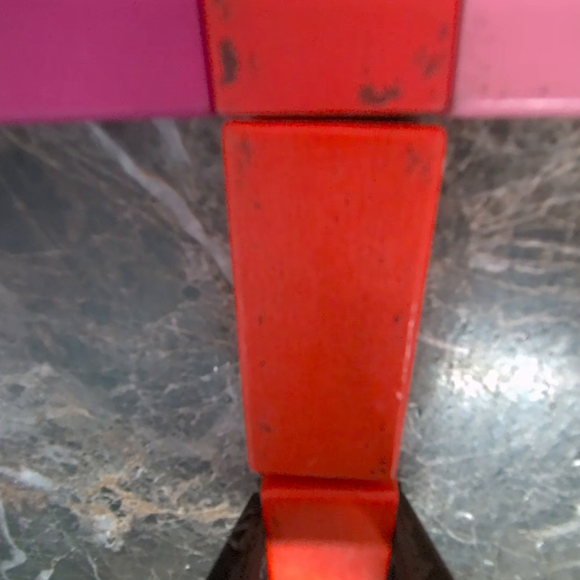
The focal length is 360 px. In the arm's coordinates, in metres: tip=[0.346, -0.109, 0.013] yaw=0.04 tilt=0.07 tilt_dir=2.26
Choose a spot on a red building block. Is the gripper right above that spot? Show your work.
Red building block: at (328, 528)
Where the gripper would land: (326, 510)
Error right in the image ~ 0.001 m
Error up in the image ~ 0.012 m (measured parallel to the ground, though from here the point appears below the landing spot)
Image right, in the arm's axes = (cos(yaw), sin(yaw)) = (cos(0.04), sin(0.04)) = (0.999, 0.040)
Image up, in the arm's axes = (-sin(yaw), cos(yaw)) = (-0.040, 0.999)
Move = error right * image right + error up * image up = 0.001 * (0.999, 0.040) + 0.012 * (-0.040, 0.999) = (0.001, 0.012) m
Goal = tip + move = (0.346, -0.109) + (0.001, 0.012) = (0.347, -0.097) m
Length of the move = sqrt(0.001**2 + 0.012**2) = 0.012 m
Lined up (within 0.02 m)? 0.012 < 0.02, so yes
